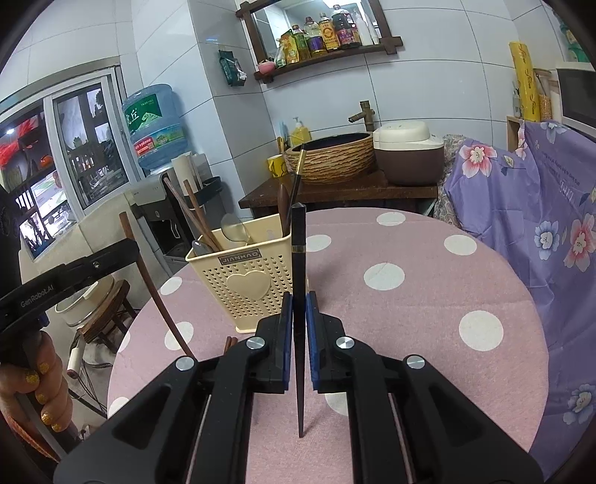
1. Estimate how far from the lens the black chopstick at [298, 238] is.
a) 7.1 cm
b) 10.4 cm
b
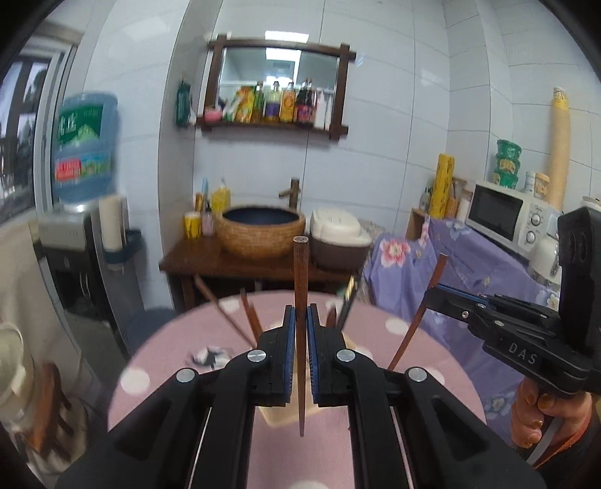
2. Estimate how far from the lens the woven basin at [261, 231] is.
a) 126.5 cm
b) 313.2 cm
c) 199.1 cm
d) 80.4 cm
d
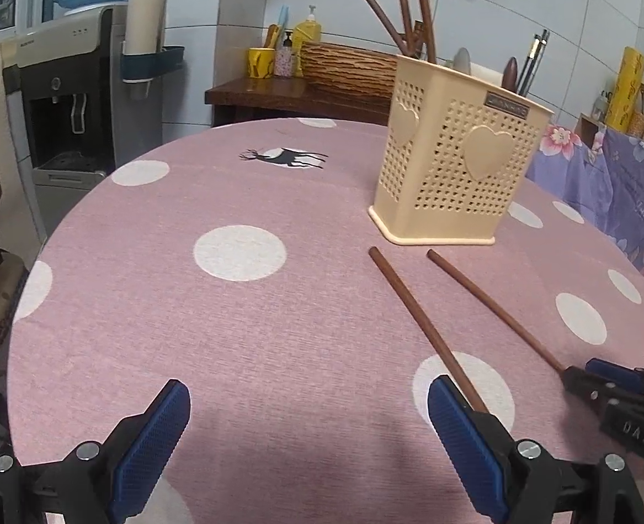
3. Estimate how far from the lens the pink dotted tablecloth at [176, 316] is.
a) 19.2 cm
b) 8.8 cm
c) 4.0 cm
a
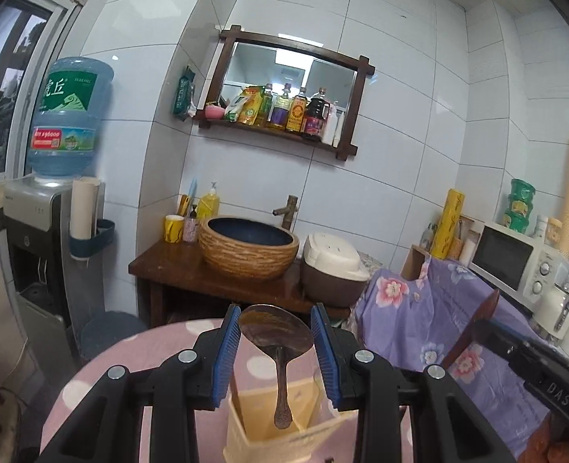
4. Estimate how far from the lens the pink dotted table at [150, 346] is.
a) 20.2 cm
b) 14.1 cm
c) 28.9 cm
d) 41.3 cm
d
